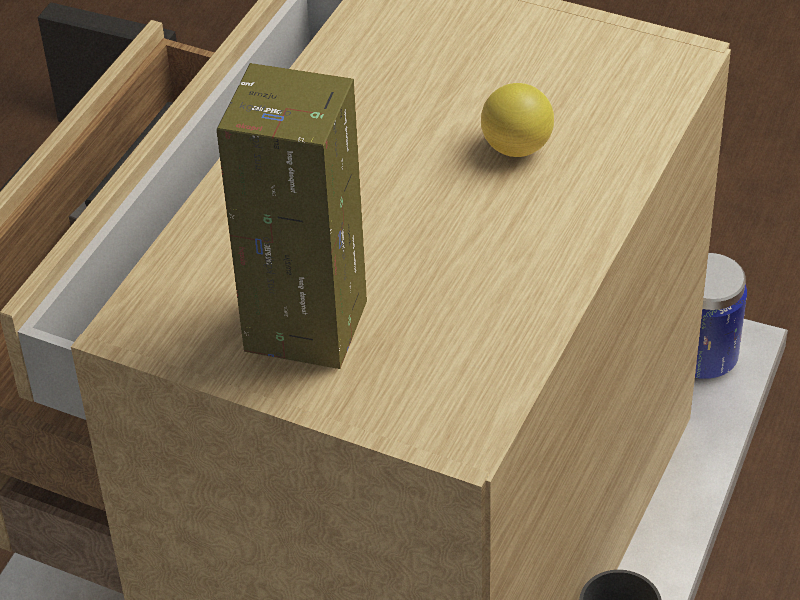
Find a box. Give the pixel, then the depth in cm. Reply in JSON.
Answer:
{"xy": [294, 213], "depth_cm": 132.8}

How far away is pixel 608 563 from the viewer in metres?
1.818

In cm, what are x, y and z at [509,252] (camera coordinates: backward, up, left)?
(-150.5, 3.5, -8.1)

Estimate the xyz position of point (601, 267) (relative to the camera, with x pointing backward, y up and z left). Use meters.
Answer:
(-1.491, 0.024, -0.148)

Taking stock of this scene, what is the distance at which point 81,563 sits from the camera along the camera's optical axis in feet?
5.594

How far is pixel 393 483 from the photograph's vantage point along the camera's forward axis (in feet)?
4.562

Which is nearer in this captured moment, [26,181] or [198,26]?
[26,181]

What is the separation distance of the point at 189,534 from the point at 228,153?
37.3 cm

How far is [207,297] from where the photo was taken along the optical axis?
1481mm

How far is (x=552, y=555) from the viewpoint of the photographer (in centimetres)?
159.4

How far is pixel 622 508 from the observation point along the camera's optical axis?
1.804 meters

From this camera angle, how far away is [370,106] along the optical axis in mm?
1626

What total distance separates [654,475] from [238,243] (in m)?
0.672

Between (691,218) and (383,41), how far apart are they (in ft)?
0.981

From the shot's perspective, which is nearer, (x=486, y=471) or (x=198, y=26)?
(x=486, y=471)

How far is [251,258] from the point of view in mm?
1370

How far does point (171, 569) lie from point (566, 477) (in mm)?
320

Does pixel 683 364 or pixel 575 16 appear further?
pixel 683 364
